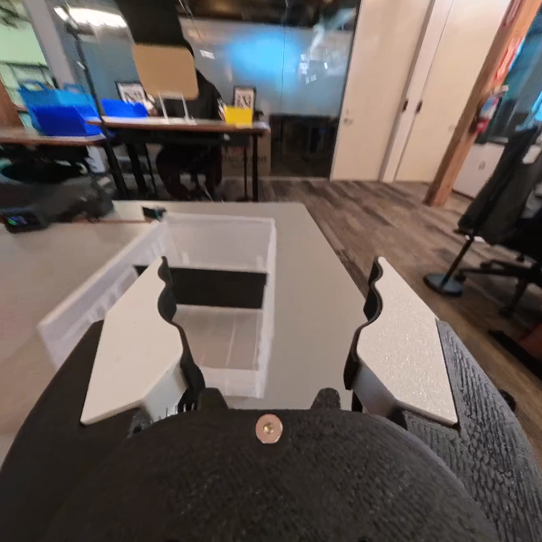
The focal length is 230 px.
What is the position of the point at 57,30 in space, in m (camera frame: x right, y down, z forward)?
(-2.537, -2.855, 2.698)

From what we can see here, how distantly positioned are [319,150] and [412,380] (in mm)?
4380

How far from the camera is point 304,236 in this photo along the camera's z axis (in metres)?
0.609

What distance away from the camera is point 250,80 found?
3.206m

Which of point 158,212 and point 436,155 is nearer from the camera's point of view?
point 158,212

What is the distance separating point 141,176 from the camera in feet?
6.666

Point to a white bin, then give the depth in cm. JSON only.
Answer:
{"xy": [88, 296], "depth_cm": 25.3}

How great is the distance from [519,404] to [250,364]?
4.494 ft

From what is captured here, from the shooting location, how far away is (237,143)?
167.9cm

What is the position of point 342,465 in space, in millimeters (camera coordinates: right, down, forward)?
(14, 38, 45)

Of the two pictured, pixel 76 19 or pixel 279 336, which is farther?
pixel 76 19

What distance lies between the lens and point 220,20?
2845 mm

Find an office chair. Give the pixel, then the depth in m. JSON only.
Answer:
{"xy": [504, 205], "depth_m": 1.308}

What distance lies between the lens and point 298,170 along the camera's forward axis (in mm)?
3997

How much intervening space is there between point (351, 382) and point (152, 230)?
399mm

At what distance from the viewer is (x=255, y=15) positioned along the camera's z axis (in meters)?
2.854

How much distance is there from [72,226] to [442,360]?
78.6cm

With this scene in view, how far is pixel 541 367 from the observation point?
1.095 m

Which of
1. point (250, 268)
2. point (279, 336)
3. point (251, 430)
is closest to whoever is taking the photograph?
point (251, 430)
